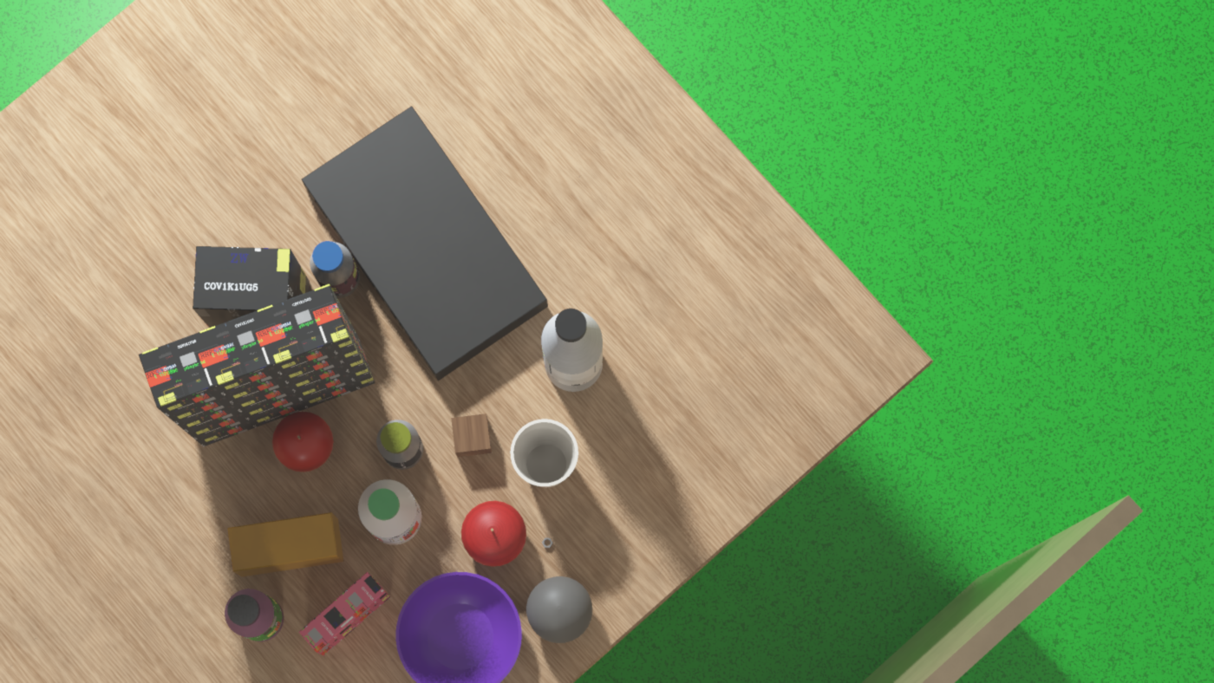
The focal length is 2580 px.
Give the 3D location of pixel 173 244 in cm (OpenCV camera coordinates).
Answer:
(-45.0, -10.1, 268.2)

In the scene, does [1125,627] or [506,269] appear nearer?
[506,269]

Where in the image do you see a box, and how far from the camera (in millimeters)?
(257, 367), 2375 millimeters

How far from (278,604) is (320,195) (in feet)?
1.377

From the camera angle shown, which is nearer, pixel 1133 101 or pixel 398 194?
pixel 398 194

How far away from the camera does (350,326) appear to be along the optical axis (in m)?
2.549

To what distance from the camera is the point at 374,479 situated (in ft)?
8.664

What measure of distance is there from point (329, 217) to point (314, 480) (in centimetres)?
27.0

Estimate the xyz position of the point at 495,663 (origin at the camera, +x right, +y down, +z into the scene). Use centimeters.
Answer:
(-11.2, 32.4, 259.7)

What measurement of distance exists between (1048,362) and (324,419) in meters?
1.211

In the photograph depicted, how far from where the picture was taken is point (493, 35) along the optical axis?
8.925 feet

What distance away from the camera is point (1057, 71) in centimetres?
354.4

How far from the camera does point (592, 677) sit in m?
3.404

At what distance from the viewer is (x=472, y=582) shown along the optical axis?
2598 mm

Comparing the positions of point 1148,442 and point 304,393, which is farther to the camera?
point 1148,442

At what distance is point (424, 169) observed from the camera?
8.699 feet

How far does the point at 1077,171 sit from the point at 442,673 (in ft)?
4.432

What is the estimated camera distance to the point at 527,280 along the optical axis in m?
2.632
